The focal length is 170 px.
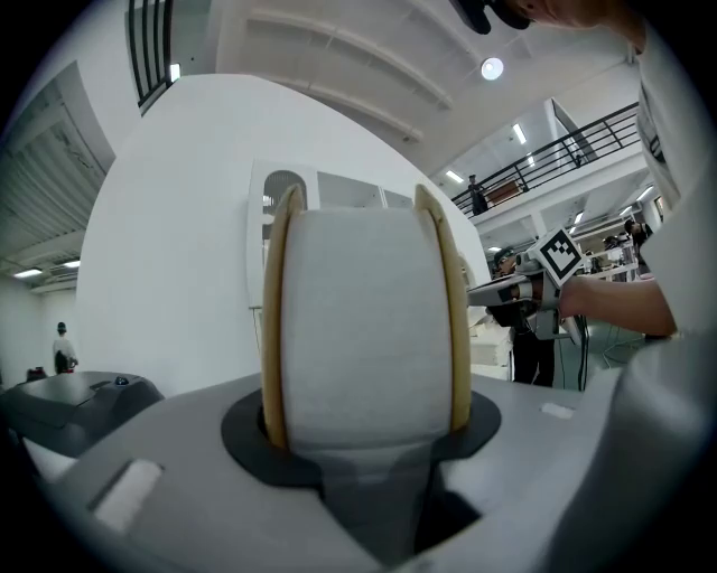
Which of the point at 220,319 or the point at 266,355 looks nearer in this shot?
the point at 266,355

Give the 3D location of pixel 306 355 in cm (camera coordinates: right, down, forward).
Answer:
(-2.1, 2.8, 6.2)

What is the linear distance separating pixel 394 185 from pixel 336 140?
0.619 m

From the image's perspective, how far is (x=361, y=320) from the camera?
0.067 m

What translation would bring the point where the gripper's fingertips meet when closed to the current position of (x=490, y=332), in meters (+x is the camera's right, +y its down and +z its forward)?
(1.083, 0.350, 1.081)

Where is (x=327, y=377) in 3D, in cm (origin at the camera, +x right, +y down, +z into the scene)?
(-1.3, 3.6, 6.1)

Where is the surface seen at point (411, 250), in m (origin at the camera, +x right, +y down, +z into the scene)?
(0.023, -0.016, 0.074)

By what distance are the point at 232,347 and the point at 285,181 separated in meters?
0.715

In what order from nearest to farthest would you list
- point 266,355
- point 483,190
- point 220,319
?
point 266,355, point 220,319, point 483,190

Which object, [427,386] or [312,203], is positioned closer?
[427,386]

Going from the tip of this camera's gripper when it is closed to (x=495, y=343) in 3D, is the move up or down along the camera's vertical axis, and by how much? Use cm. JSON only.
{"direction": "down", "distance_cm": 36.3}

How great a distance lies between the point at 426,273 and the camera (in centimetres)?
7.2

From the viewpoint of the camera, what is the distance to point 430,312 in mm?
68

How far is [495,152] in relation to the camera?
131.28 inches

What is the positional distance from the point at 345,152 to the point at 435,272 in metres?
1.483

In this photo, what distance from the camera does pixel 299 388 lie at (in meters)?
0.059

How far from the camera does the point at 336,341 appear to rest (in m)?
0.065

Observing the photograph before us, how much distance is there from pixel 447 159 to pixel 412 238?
5.940 metres

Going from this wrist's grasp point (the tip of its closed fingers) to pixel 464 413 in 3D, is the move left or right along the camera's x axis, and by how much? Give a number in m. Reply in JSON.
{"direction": "right", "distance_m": 0.037}

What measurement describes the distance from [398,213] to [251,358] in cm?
74.4

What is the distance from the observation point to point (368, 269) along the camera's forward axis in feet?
0.237

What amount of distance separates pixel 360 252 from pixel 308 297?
29mm

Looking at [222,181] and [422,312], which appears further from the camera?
[222,181]

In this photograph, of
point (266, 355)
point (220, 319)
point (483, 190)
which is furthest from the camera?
point (483, 190)

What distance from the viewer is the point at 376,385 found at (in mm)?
61

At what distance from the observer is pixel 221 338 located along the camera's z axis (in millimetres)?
535

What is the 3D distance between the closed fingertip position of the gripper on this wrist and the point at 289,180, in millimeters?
793
